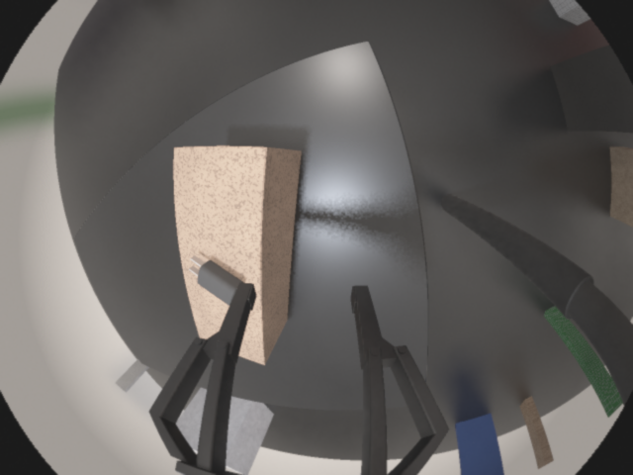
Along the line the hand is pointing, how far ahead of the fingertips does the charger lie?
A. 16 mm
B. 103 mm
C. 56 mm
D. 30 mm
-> A
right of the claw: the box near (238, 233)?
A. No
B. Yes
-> A
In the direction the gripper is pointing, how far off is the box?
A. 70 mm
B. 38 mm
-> B
